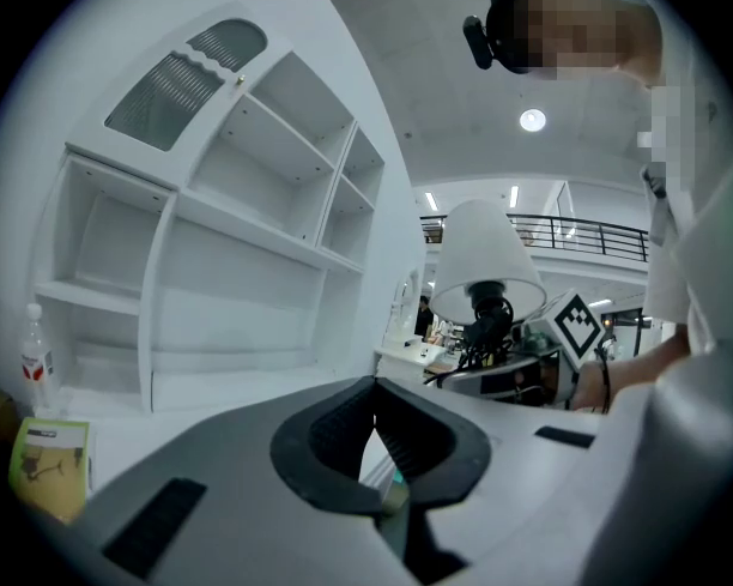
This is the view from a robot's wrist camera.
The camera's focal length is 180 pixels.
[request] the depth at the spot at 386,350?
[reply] Roughly 1.570 meters from the viewpoint.
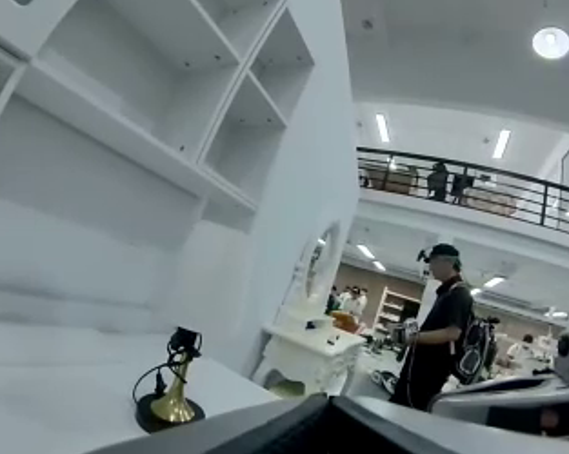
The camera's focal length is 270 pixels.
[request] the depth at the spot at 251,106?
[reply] Roughly 0.919 meters from the viewpoint.
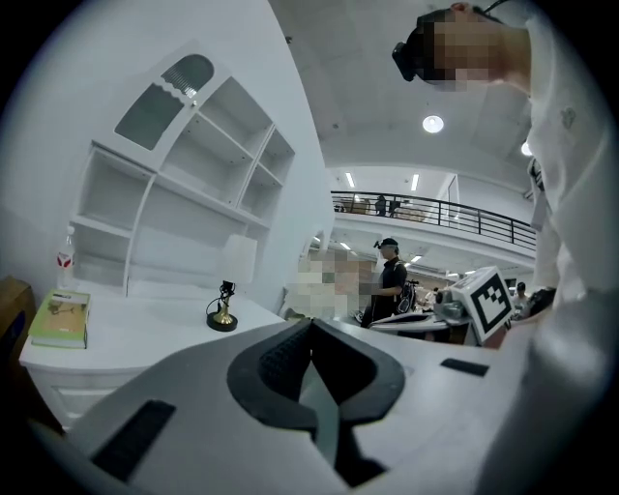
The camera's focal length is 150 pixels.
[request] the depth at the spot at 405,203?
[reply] Roughly 4.229 meters from the viewpoint.
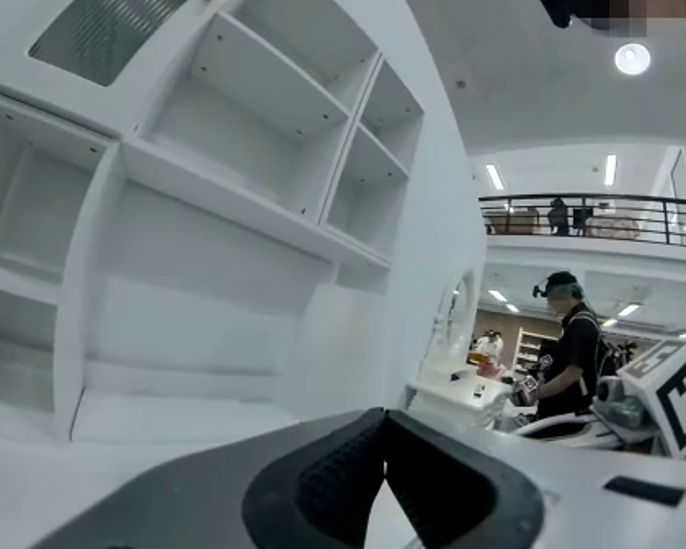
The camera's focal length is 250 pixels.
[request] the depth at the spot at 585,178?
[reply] Roughly 3.405 meters from the viewpoint.
